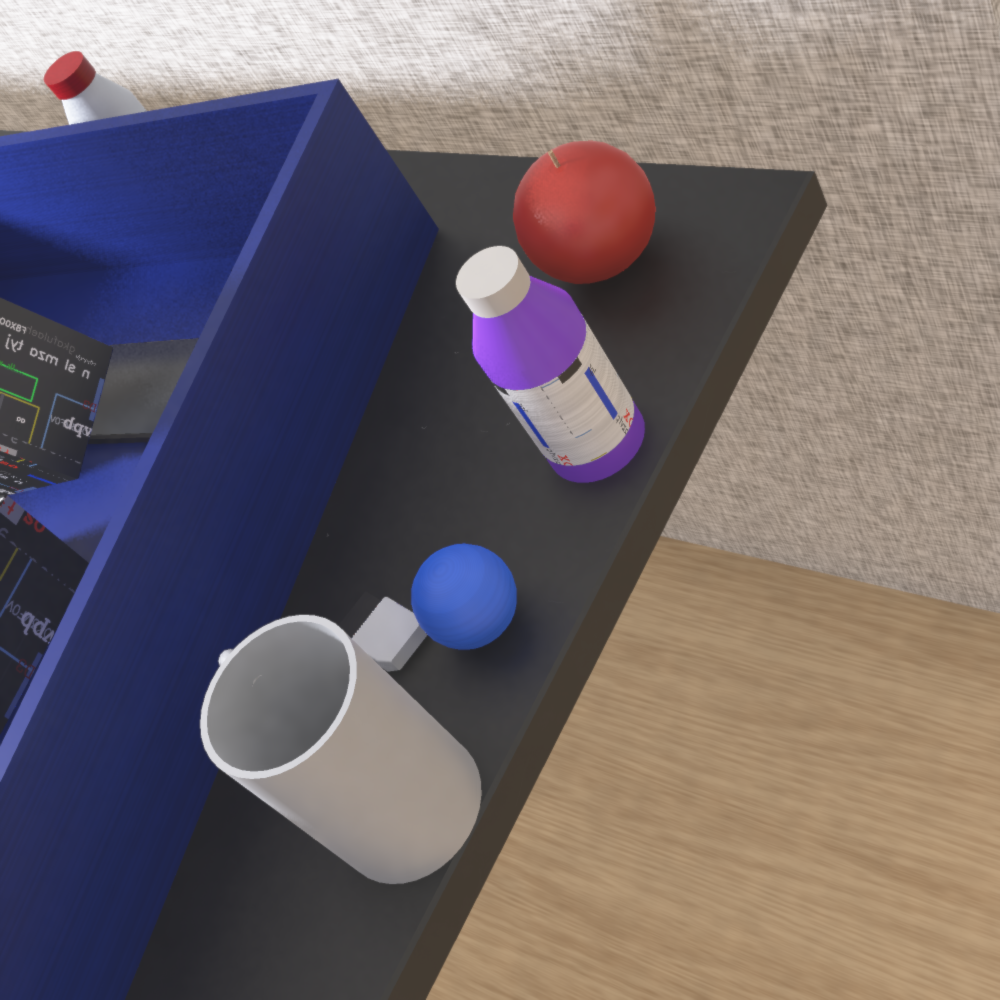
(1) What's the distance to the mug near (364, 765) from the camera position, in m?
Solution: 0.574 m, roughly.
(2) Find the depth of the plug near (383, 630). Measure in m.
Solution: Maybe 0.708 m.
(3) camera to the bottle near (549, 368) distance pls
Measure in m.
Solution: Approximately 0.657 m.
